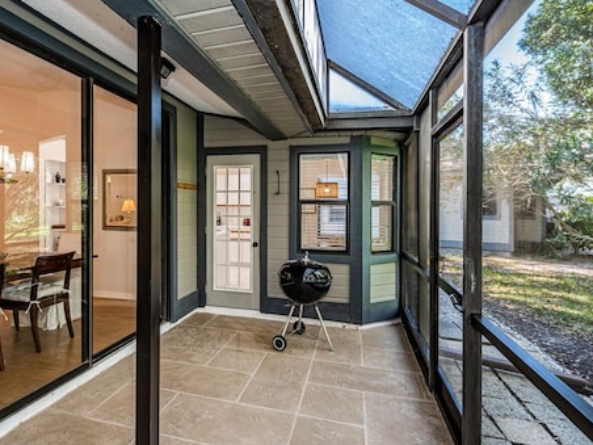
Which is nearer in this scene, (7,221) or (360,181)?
(7,221)

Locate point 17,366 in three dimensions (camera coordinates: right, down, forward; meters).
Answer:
(-2.27, 1.17, 2.58)

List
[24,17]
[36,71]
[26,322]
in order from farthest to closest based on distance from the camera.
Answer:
1. [26,322]
2. [36,71]
3. [24,17]

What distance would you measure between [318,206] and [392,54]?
6.69 ft

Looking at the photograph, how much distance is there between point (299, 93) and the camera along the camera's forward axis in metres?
3.06

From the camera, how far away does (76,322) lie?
3.24 metres

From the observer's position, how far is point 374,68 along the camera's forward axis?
3616 mm

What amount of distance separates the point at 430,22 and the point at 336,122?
1958 mm

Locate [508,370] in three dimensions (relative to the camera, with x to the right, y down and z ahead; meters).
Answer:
(1.03, 0.74, 1.82)

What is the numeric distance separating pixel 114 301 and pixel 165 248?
947 mm

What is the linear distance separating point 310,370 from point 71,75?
323cm

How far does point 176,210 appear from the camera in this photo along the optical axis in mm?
4228

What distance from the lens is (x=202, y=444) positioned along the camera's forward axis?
2.04m

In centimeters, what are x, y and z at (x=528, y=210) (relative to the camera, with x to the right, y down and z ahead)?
(96, -5, 158)

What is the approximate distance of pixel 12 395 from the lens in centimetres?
223

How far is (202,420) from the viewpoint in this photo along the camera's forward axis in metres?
2.28

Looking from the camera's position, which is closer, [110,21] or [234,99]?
[110,21]

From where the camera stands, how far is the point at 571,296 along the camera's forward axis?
128 centimetres

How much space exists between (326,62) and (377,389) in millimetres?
3462

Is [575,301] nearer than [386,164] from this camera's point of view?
Yes

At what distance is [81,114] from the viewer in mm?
2789

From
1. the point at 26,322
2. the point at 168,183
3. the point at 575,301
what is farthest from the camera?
the point at 168,183

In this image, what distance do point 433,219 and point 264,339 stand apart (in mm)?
2175
